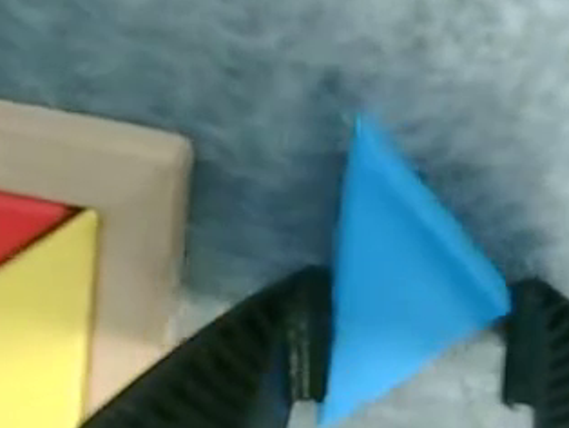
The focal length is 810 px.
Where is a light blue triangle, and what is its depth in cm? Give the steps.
Pixel: (397, 249)
Opposite edges: (331, 270), (506, 287)
Span in pixels = √((506 - 331)² + (287 - 270)²) = 176 px
True span ≈ 2.5 cm
Distance = focal length × true span / span in pixels = 810 × 2.5 / 176 = 11.5 cm
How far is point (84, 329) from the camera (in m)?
0.113
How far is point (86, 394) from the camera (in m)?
0.118
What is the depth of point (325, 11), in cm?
10.5
